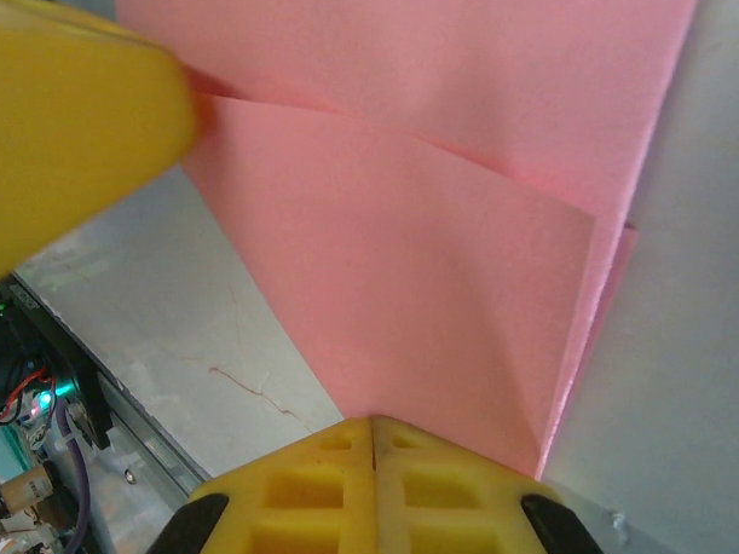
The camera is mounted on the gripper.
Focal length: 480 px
(1) Along the viewing direction, how far away is the folded layers near (445, 249)? A rough figure will do. Say it as you would aloud.
Solution: Sixty-six millimetres.
(2) Point (561, 231) is how far from the camera? A rough figure will do. Say it as you would aloud.
Solution: Fifty-four millimetres.
(3) Is point (270, 252) or is point (103, 90) the farther one from the camera?
Solution: Point (270, 252).
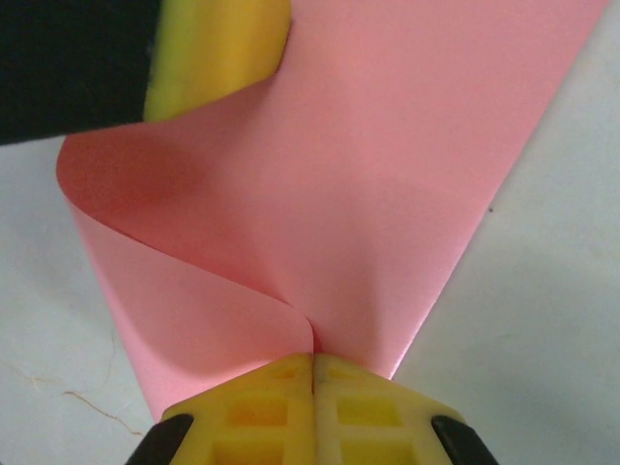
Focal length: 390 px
(4) Along the viewing direction, how far away is the paper near (369, 174)? A rough figure will do. Say it as you would aloud.
Solution: Eighty-one millimetres.
(5) Point (410, 335) is how far from the camera? A rough figure will do. Say it as you would aloud.
Solution: Eighty-four millimetres.
(6) Is point (591, 260) or is point (26, 257) the farther one from the camera?
Solution: Point (26, 257).
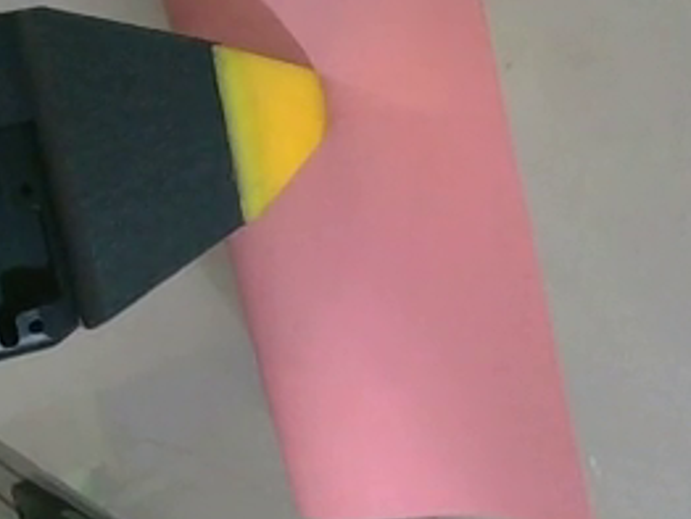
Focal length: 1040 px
(7) Along the viewing direction, how far away is the paper near (407, 299)? A rough figure will do. Say it as you would aloud.
Solution: Two hundred forty-four millimetres.
(8) Point (56, 325) is how far from the camera? A rough figure will do. Say it as you would aloud.
Solution: One hundred ninety-nine millimetres.
(9) Is point (40, 449) or is point (399, 188) the farther one from the camera?
Solution: Point (40, 449).
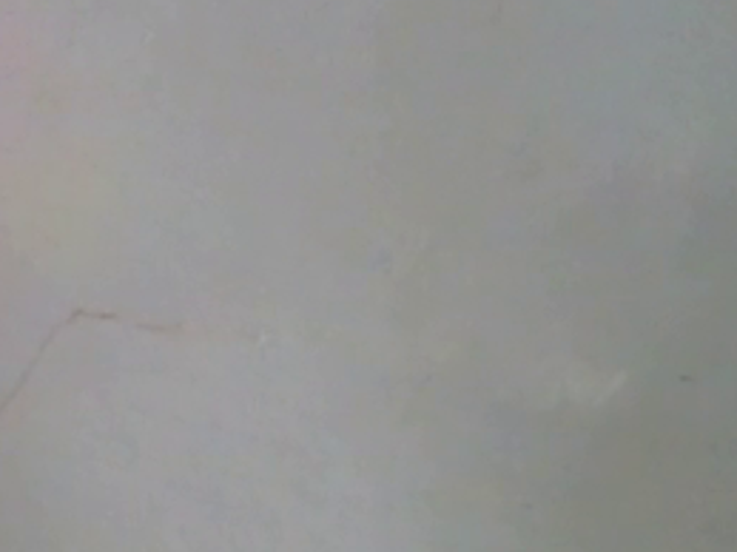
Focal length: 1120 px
(10) Along the viewing direction, how far away is point (704, 160)? A rough figure will do. Say it as you would aloud.
Solution: Eighty millimetres.
(11) Point (678, 231) is how far from the camera? A rough figure will do. Say it as you would aloud.
Solution: Eighty-two millimetres.
(12) Is point (325, 490) or is point (701, 357) the farther one from the camera?
Solution: Point (325, 490).
